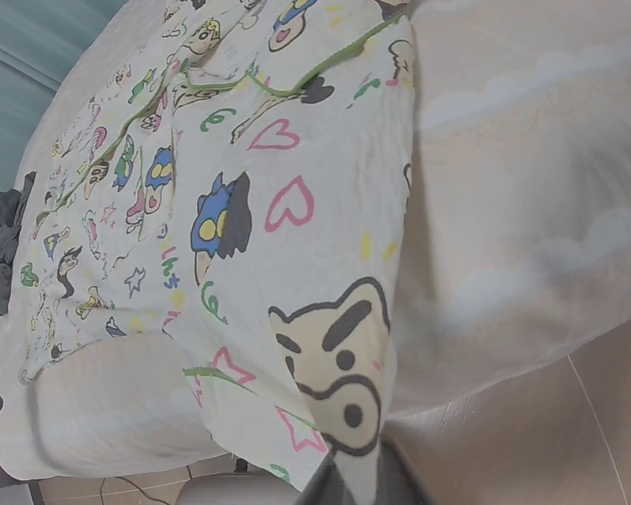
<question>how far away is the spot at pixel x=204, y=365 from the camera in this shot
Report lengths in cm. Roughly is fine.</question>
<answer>It's roughly 12 cm from the lens.</answer>
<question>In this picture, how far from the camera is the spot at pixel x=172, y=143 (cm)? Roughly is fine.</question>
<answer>The depth is 19 cm.</answer>
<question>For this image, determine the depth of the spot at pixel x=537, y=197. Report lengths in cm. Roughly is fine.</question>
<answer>Looks like 9 cm.</answer>
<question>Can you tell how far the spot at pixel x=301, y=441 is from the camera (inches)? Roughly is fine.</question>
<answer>About 4 in from the camera.</answer>
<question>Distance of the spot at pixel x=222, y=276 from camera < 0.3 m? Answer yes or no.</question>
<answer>Yes</answer>
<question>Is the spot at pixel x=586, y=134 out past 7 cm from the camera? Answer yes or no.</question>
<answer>Yes</answer>
